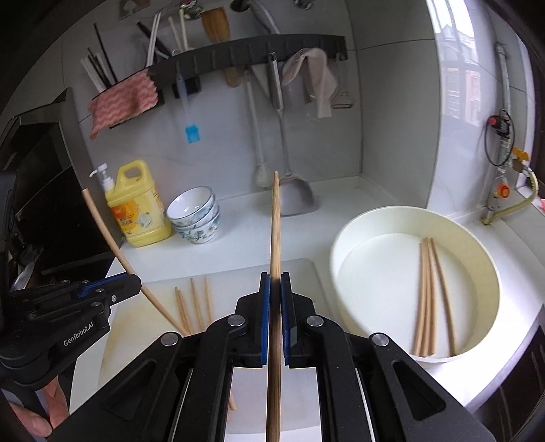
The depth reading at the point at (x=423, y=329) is 8.2 in.
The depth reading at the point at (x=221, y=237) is 19.1 in.
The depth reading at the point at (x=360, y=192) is 22.1 in.
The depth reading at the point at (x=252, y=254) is 16.7 in.
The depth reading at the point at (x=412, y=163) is 13.5 in.
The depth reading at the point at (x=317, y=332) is 2.7 in.
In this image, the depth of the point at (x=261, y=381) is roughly 8.4 in.
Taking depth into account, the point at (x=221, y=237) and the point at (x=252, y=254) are 4.1 in apart.
